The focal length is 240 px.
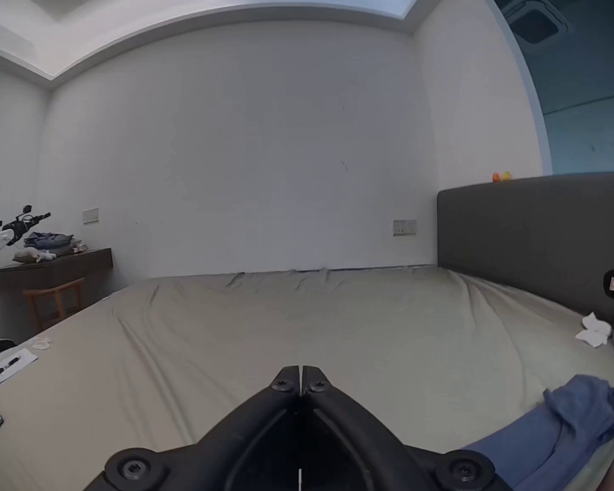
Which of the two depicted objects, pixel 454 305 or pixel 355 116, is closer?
pixel 454 305

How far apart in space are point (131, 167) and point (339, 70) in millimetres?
1518

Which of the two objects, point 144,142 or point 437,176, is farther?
point 437,176

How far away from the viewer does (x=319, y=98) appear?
1.363 meters

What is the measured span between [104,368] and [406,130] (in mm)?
1891

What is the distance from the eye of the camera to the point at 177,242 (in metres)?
1.364

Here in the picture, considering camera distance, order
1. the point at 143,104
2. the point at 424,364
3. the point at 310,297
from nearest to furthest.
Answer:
the point at 424,364 < the point at 310,297 < the point at 143,104

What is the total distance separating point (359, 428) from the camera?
58mm

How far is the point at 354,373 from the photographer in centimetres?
44.3

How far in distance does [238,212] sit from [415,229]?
44.72 inches

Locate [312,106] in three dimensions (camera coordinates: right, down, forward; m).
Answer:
(0.042, -0.873, 1.366)

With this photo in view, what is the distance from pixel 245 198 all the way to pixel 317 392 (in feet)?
4.576

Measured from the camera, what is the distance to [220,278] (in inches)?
51.77

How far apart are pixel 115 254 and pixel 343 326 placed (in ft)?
5.166

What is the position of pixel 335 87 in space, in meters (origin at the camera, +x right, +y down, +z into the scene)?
(0.193, -1.039, 1.364)

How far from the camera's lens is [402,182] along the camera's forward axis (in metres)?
1.464

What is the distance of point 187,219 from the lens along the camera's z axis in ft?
4.454

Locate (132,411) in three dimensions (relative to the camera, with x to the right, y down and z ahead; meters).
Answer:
(-0.315, 0.295, 0.287)

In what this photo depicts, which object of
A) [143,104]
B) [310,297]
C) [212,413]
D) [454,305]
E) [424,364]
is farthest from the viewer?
[143,104]

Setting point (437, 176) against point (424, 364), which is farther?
point (437, 176)

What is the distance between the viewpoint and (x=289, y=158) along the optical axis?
1.385 metres

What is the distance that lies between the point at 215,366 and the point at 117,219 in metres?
1.434

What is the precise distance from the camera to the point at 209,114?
130.4 centimetres
